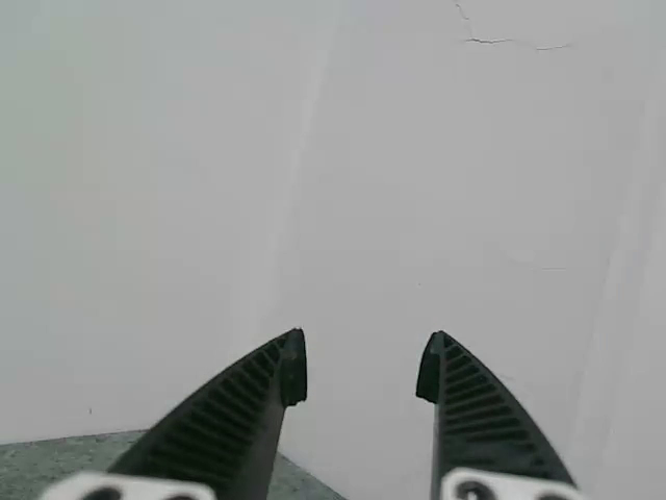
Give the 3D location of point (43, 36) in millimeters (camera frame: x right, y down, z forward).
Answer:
(-277, -196, 430)

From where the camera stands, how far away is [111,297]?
50.1cm

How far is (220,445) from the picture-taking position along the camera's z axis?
0.087 m

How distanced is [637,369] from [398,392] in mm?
208

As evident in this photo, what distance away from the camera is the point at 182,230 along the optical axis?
1.758 feet

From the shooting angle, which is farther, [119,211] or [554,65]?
[119,211]

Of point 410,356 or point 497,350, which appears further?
point 410,356

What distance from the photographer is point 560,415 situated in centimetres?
38.0

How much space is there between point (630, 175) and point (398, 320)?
239mm

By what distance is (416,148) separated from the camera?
0.486 m

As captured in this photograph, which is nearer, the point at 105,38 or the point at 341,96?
the point at 105,38

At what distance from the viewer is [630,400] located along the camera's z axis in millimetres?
355

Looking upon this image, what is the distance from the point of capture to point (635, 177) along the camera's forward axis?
1.211 ft

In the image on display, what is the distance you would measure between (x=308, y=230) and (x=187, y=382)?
23.4 cm

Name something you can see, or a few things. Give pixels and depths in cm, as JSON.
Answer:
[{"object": "pale wall", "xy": [416, 155], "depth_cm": 48.5}]

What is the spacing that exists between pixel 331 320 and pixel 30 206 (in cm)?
31.5

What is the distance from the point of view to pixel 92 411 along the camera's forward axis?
499mm

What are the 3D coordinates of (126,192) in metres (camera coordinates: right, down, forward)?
(-0.228, -0.061, 0.493)
